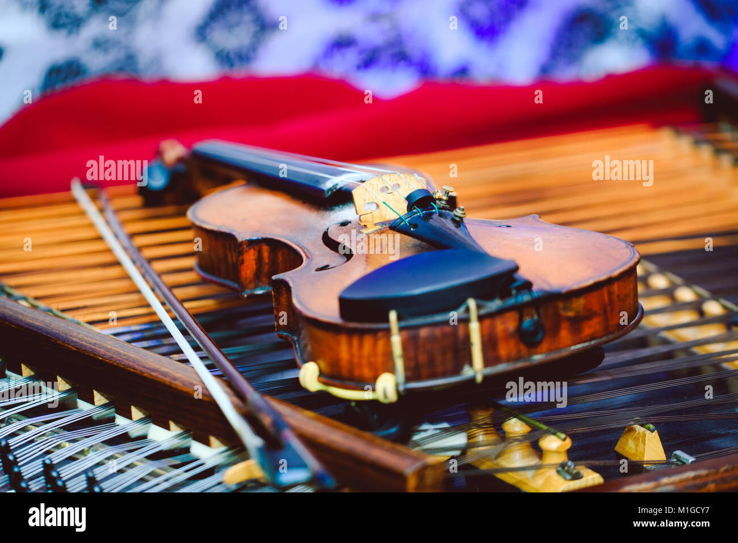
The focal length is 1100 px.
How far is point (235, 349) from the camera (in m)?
0.85
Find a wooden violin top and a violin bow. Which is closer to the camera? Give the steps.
Wooden violin top: pixel (335, 272), depth ≈ 74.0 cm
Violin bow: pixel (264, 417), depth ≈ 62.9 cm
Comparison: 62.9 < 74.0
Closer: violin bow
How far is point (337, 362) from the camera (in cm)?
67.3
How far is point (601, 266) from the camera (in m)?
0.71
